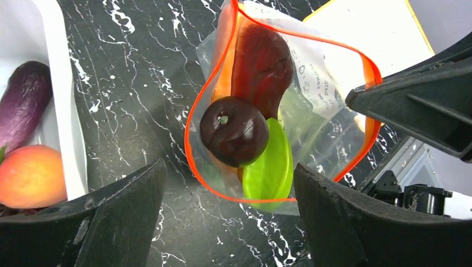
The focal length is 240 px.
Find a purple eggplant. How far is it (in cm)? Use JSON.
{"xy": [24, 102], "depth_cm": 27.9}
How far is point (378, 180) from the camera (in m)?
0.589
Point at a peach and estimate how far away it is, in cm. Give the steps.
Pixel: (30, 175)
Edge pixels: (27, 146), (34, 208)
Apparent size = sqrt((34 - 27)^2 + (208 - 146)^2) = 62 px
Real size ≈ 6.8 cm
Depth = focal length * real size / apparent size = 240 * 6.8 / 62 = 26.3 cm
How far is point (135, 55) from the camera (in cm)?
38.5
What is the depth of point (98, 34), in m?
0.366
